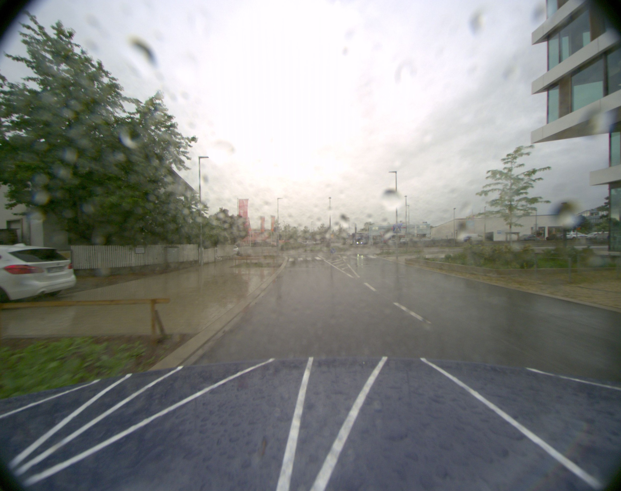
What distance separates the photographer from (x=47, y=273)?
572cm

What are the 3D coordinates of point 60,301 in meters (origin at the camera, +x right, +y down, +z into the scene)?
(-7.53, 1.61, 6.53)

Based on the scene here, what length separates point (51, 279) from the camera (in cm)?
585

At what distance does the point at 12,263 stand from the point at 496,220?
7785 centimetres

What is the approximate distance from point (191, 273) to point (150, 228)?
13.3 feet

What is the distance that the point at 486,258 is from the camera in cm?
1115

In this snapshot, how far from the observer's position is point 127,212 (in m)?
11.7

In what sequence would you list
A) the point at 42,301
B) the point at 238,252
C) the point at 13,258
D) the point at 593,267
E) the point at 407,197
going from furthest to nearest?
the point at 238,252 → the point at 407,197 → the point at 593,267 → the point at 42,301 → the point at 13,258

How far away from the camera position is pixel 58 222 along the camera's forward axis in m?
10.9

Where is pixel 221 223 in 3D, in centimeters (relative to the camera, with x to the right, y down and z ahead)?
(-1092, -295, 2653)

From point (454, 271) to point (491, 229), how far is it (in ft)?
209

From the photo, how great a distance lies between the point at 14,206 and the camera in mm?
10476

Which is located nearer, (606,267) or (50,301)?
(50,301)

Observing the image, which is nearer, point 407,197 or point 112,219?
point 112,219

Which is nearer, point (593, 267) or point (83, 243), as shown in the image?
point (593, 267)

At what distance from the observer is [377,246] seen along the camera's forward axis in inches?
2124

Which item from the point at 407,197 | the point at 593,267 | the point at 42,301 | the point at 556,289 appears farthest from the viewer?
the point at 407,197

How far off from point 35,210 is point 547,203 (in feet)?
83.1

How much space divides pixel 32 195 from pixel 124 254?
479cm

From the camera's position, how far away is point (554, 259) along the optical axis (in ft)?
33.5

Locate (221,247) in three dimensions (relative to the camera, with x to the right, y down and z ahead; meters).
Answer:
(-8.84, -0.07, 21.28)

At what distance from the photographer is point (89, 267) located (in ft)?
36.3

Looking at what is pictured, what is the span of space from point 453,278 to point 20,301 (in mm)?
13978
